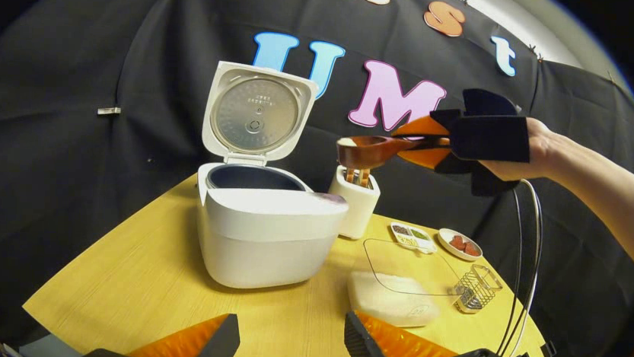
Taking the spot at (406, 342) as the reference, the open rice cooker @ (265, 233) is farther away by 21.2 centimeters.
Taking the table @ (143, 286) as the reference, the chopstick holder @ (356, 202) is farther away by 32.6 centimeters.
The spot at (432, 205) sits 92.0 centimeters from the camera.
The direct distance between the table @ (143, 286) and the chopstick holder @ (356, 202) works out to 50.8 centimeters.
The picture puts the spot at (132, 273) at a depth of 29.0 centimeters.
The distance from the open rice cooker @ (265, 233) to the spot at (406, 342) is 24.4 centimeters.
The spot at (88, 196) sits 59.1 centimeters from the camera.
